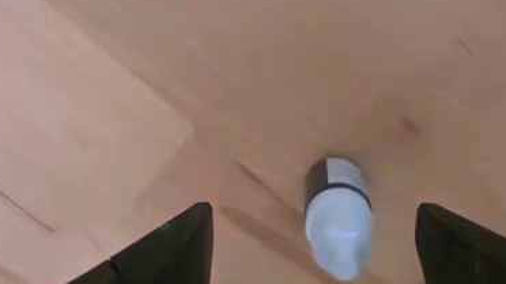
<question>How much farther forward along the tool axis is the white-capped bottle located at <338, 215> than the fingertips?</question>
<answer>8 mm</answer>
